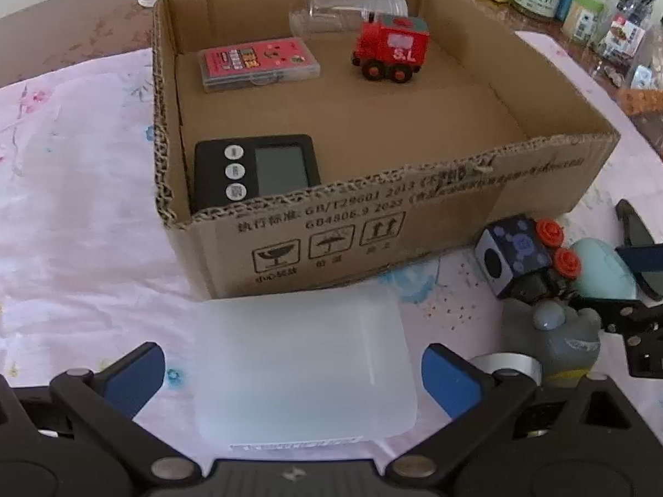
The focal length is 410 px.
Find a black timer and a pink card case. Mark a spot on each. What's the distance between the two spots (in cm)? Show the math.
Black timer: at (257, 169), depth ~ 22.2 cm
Pink card case: at (257, 62), depth ~ 28.5 cm
Gap in the image plane ~ 9.7 cm
Depth gap = 28.5 - 22.2 = 6.3 cm
Total distance = sqrt(gap in the image plane**2 + depth gap**2) = sqrt(9.7**2 + 6.3**2) = 11.6 cm
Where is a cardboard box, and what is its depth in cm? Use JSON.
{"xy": [408, 222], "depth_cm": 17.9}
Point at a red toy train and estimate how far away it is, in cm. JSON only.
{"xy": [391, 48], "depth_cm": 26.8}
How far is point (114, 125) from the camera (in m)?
0.279
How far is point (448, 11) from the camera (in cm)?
30.3
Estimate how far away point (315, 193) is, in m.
0.145
